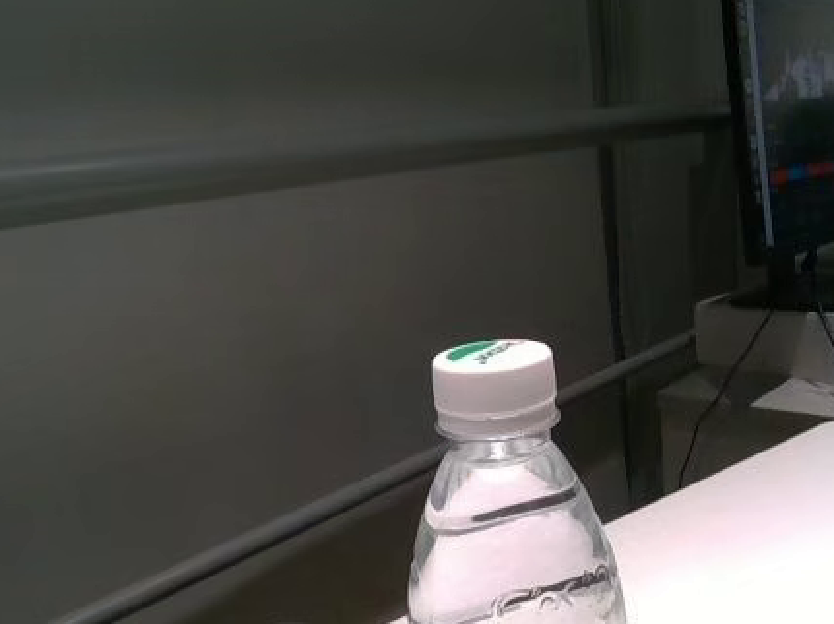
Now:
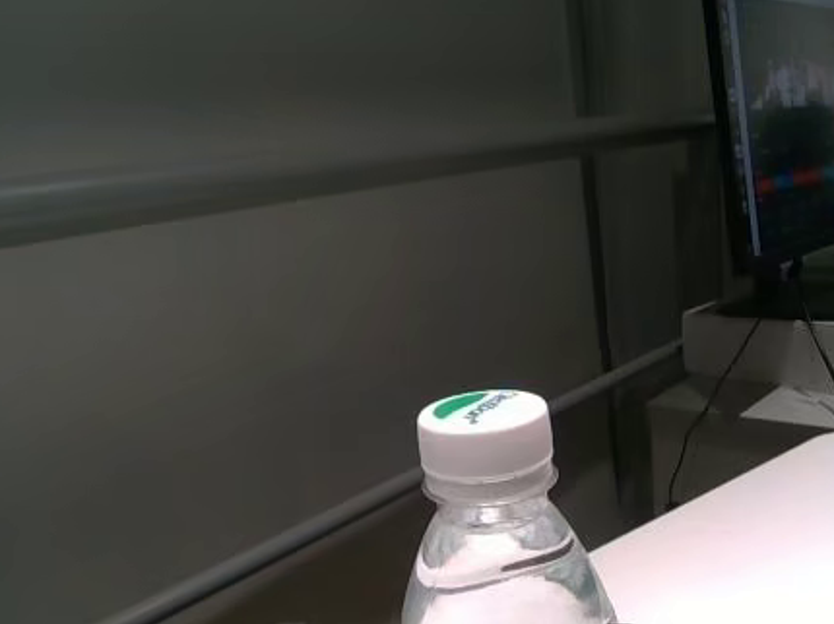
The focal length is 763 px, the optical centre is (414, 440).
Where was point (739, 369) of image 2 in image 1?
[751, 360]
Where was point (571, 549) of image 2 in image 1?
[575, 495]
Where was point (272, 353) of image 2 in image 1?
[288, 335]
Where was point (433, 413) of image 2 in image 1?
[446, 357]
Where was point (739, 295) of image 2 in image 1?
[753, 286]
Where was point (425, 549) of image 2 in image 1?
[433, 492]
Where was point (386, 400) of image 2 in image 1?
[400, 384]
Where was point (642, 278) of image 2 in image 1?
[657, 269]
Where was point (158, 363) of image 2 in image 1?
[176, 342]
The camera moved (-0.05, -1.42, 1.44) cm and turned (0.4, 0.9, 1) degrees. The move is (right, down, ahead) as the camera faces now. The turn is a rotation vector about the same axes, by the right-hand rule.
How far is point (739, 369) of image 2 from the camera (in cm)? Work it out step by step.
Match in image 1: (751, 360)
Lens distortion: small
Corrected for the turn = (751, 360) rotated by (-0.4, -0.9, -1) degrees = (735, 360)
Shift in y = 360 − 369 = -9 px, too small to triangulate
Estimated depth ≈ 116.2 cm
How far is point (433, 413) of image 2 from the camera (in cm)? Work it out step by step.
Match in image 1: (446, 357)
Lens distortion: small
Corrected for the turn = (446, 357) rotated by (-0.4, -0.9, -1) degrees = (433, 362)
Shift in y = 362 − 413 = -51 px
Pixels from centre = 362 − 440 = -78 px
Depth = (focal length × move down − pixels from centre × move ahead) ÷ shift = (763 × (-1.42) − (-78) × 1.44) ÷ (-51) = (-1083.46 − (-112.32)) ÷ (-51) = -971.14 ÷ (-51) = 19.0 cm
